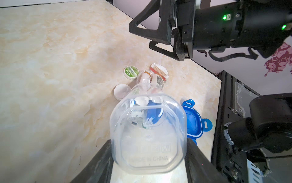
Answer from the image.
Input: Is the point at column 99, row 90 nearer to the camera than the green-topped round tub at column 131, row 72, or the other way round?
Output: point at column 99, row 90
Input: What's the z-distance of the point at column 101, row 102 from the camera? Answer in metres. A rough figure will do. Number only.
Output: 0.24
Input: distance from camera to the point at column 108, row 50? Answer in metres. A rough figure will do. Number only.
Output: 0.34
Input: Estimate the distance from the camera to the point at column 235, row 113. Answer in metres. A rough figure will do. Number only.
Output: 0.35
